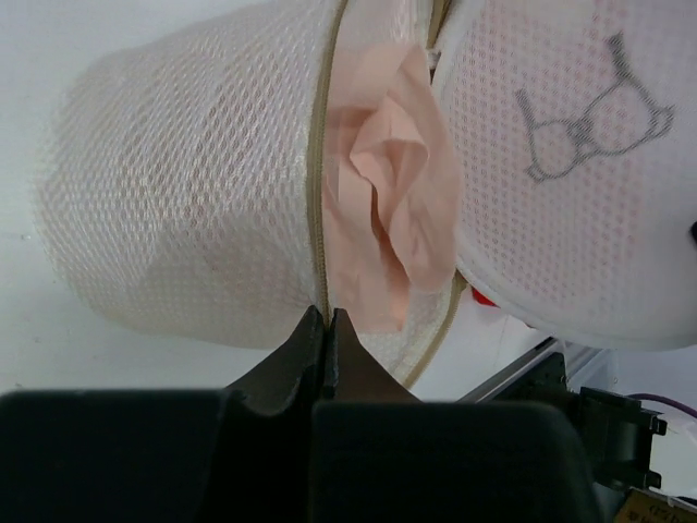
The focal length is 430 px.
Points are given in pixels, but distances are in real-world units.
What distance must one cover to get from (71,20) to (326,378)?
0.254 m

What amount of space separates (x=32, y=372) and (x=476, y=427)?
26.3cm

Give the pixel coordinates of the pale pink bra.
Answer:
[392, 208]

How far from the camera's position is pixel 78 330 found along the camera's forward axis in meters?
0.235

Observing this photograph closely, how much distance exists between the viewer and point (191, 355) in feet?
0.898

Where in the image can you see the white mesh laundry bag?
(185,196)

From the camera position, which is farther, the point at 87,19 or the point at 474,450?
the point at 87,19

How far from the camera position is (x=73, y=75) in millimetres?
229

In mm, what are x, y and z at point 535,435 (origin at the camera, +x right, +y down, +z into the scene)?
(14, 13, 32)

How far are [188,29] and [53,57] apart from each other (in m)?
0.079

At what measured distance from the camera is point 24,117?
0.711 ft

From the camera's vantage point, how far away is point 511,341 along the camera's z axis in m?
0.508

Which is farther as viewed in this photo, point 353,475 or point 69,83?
point 69,83

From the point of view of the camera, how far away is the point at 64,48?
0.226 m

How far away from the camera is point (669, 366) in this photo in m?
0.648

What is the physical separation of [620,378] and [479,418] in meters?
0.834

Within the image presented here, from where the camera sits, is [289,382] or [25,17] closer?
[289,382]

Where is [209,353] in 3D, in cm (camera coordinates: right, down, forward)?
(-9.1, 5.9, 28.1)

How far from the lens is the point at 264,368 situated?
9.1 centimetres
